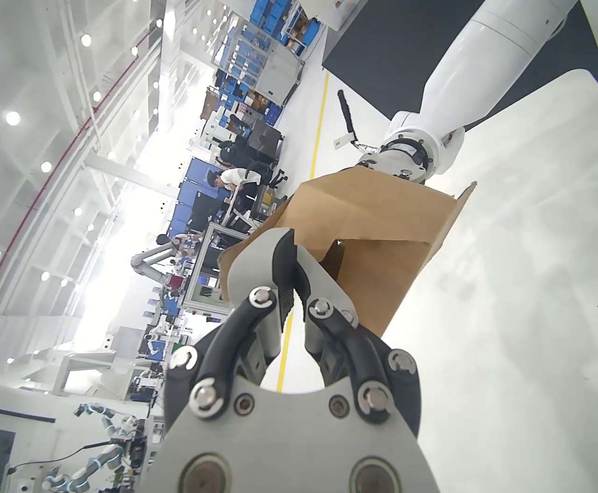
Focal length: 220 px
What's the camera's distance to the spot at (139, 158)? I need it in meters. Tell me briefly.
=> That's 7.46 m.
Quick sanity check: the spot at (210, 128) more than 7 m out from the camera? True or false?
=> false
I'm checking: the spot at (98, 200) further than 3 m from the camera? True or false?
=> true
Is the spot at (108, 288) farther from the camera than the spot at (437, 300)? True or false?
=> true
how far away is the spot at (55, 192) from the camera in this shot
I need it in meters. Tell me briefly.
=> Somewhere near 5.93 m.
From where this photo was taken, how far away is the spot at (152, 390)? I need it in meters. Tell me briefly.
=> Around 6.66 m.
